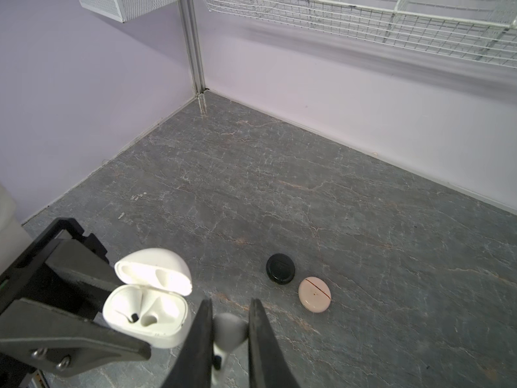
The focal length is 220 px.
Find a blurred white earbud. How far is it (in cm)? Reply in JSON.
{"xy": [228, 329], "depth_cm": 7.4}
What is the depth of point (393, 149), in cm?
52.6
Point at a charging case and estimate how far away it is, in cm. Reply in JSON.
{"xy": [173, 324], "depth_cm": 11.6}
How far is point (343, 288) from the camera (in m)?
0.37
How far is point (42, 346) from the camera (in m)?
0.12
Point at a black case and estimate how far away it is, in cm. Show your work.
Pixel: (280, 269)
Endpoints: (274, 281), (287, 255)
Size in pixels = sqrt((287 - 274)**2 + (281 - 255)**2) = 29 px
True size ~ 4.9 cm
Distance from the camera = focal length * true size / size in pixels = 220 * 4.9 / 29 = 37.2 cm
